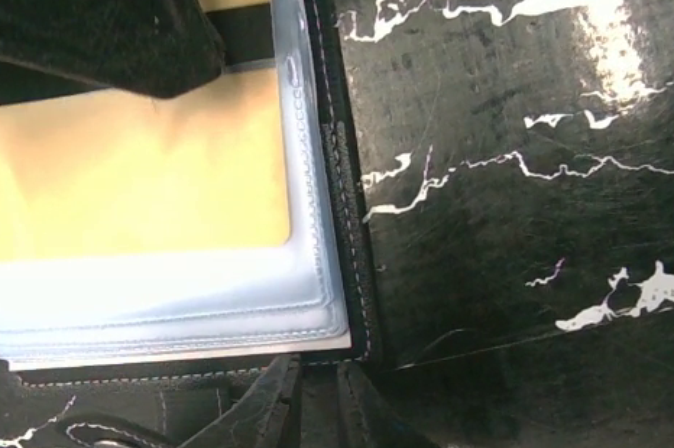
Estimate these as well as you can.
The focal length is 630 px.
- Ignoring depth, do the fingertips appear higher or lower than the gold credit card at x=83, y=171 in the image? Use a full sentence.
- In the image, the fingertips appear lower than the gold credit card at x=83, y=171.
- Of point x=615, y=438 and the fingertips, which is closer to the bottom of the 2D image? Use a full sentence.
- Point x=615, y=438 is nearer the bottom of the 2D image than the fingertips.
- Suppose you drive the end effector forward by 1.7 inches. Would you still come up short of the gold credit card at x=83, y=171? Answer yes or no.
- no
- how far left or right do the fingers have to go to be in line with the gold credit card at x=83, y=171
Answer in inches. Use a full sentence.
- The side offset from the fingertips to the gold credit card at x=83, y=171 works out to 2.0 inches left.
